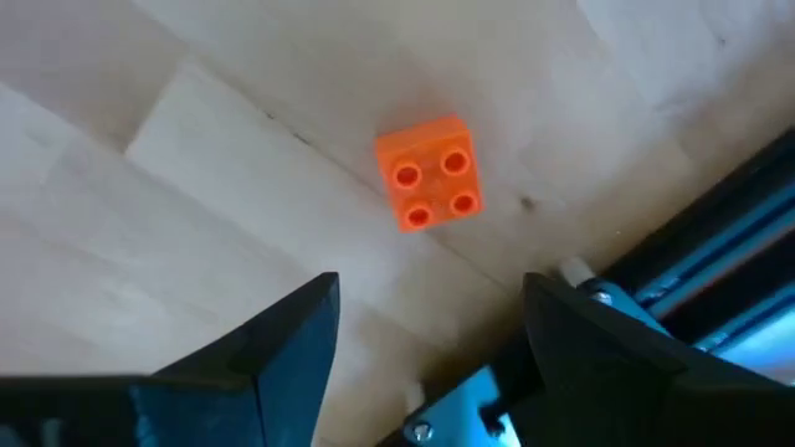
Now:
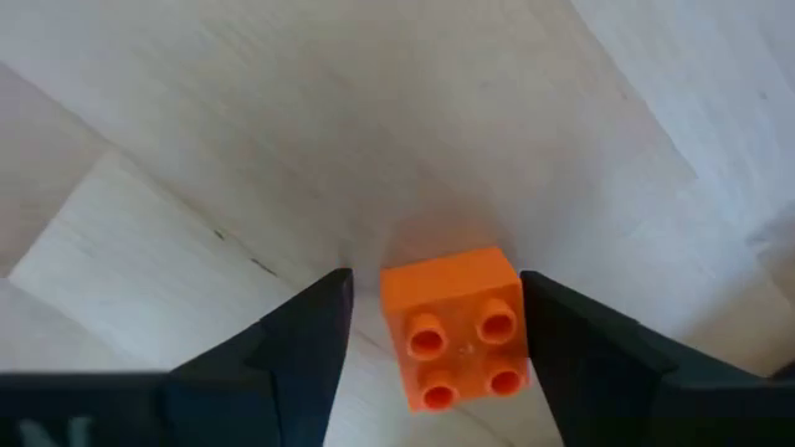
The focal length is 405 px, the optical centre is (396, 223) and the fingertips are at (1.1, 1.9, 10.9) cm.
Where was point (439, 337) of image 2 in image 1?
[415, 171]
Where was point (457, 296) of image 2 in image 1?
[426, 143]
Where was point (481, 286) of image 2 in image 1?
[442, 136]
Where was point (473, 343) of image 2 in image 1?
[439, 177]
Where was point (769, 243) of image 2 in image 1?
[673, 109]
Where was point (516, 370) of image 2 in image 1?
[470, 194]
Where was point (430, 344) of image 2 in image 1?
[409, 178]
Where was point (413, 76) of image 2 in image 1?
out of view
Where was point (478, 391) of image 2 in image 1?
[446, 212]
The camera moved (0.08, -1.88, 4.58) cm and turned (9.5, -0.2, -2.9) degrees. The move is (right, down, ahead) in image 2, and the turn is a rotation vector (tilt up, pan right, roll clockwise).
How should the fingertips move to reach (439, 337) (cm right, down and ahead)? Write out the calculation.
In image 1: (415, 171)
Lens distortion: small
Without the rotation = (415, 171) rotated by (-9.5, 0.2, 2.9) degrees = (417, 239)
Shift in y = 239 - 337 = -98 px
Pixels from centre = 239 - 223 = 16 px
Depth = (focal length * move down - pixels from centre * move ahead) / shift = (405 * (-1.88) - 16 * 4.58) / (-98) = (-761.4 - 73.28) / (-98) = -834.68 / (-98) = 8.5 cm
Right of the camera = (x - centre x) * depth / focal length = (439 - 396) * 8.5 / 405 = 0.9 cm
Down from the camera = (y - centre y) * depth / focal length = (337 - 223) * 8.5 / 405 = 2.4 cm
Offset = (right, down, depth) - fingertips = (0.9, 2.4, 8.5) - (1.1, 1.9, 10.9) = (-0.2, 0.5, -2.4) cm
Is that point where the fingertips would close? yes
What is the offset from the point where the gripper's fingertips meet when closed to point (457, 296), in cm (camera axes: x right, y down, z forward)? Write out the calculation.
In image 1: (426, 143)
Lens distortion: small
Without the rotation = (426, 143) rotated by (-9.5, 0.2, 2.9) degrees = (429, 213)
Shift in y = 213 - 296 = -83 px
Pixels from centre = 213 - 223 = -10 px
Depth = (focal length * move down - pixels from centre * move ahead) / shift = (405 * (-1.88) - (-10) * 4.58) / (-83) = (-761.4 - (-45.8)) / (-83) = -715.6 / (-83) = 8.6 cm
Right of the camera = (x - centre x) * depth / focal length = (457 - 396) * 8.6 / 405 = 1.3 cm
Down from the camera = (y - centre y) * depth / focal length = (296 - 223) * 8.6 / 405 = 1.6 cm
Offset = (right, down, depth) - fingertips = (1.3, 1.6, 8.6) - (1.1, 1.9, 10.9) = (0.2, -0.3, -2.3) cm
Is that point where the fingertips would close? maybe
